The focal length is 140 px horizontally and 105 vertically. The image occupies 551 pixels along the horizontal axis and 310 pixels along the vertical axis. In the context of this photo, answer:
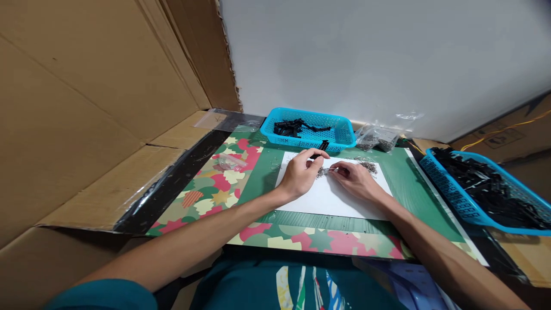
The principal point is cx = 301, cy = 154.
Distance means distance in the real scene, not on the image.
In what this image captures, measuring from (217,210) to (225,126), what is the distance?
0.340m

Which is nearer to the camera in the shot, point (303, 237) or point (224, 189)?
point (303, 237)

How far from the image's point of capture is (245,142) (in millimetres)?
417

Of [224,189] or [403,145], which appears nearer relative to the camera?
[224,189]

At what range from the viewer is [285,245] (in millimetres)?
242

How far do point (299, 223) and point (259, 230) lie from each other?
0.245 ft

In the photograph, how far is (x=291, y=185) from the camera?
250 millimetres

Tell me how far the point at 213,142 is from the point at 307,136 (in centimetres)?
29.3

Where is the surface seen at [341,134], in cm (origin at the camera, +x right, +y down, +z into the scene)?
(14.9, -9.6, 51.1)

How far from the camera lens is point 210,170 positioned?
12.98 inches

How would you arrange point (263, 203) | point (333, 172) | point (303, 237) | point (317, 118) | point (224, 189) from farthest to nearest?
1. point (317, 118)
2. point (333, 172)
3. point (224, 189)
4. point (303, 237)
5. point (263, 203)

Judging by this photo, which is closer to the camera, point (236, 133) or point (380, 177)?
point (380, 177)

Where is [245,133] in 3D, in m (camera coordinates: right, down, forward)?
(-0.179, -0.087, 0.444)

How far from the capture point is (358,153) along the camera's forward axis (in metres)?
0.461

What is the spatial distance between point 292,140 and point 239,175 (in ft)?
0.634

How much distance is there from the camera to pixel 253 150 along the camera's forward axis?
1.303 feet

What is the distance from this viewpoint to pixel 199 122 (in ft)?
1.433

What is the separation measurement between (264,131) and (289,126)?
0.372ft

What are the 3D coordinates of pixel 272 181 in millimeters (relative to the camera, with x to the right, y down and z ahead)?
(-68, 88, 333)

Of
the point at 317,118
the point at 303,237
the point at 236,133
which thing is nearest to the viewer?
the point at 303,237

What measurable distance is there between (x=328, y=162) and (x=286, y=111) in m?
0.300

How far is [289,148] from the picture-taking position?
1.389 feet

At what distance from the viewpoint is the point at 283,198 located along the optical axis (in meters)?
0.240
